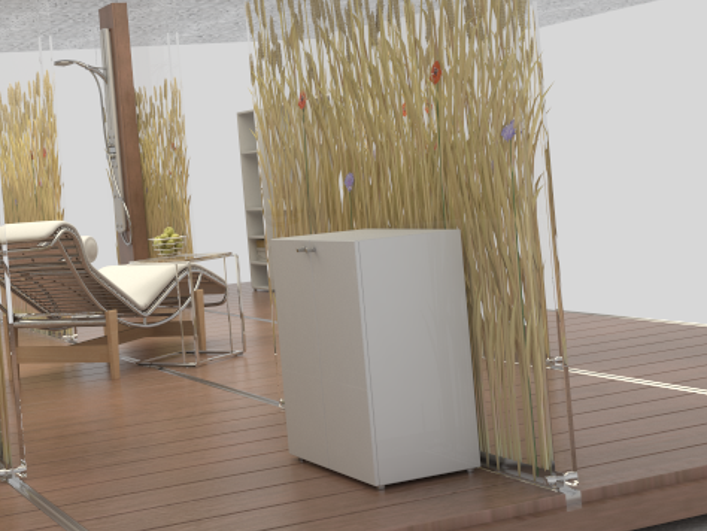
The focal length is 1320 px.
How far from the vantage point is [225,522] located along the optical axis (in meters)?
3.66

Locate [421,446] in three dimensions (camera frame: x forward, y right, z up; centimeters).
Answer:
(396, 19, -53)

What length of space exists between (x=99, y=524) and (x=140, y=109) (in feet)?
22.5

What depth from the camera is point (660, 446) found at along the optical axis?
425cm

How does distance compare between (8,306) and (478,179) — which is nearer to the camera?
(478,179)

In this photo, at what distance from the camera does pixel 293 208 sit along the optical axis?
5.04 meters

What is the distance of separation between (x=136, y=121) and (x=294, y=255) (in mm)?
6401

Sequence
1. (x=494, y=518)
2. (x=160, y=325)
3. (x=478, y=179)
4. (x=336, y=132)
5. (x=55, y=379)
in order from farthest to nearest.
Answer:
(x=160, y=325), (x=55, y=379), (x=336, y=132), (x=478, y=179), (x=494, y=518)

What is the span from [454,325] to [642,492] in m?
0.69

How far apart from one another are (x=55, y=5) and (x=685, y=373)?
8.90 m

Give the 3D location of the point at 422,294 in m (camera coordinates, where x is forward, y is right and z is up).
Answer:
(3.95, 0.20, -0.08)

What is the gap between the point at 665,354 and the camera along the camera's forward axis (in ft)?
19.9

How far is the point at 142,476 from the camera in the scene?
4294 mm

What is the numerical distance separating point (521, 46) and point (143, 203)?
22.8 feet

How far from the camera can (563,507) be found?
12.2 feet

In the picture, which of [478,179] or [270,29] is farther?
[270,29]

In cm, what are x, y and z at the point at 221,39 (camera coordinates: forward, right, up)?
(1750, -176, 302)

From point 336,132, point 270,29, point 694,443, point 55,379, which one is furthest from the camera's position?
point 55,379

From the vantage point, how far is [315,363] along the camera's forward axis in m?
4.16

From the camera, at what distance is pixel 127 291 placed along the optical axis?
7.00 metres

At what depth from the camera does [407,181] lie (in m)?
4.26

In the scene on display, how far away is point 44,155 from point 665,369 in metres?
4.27
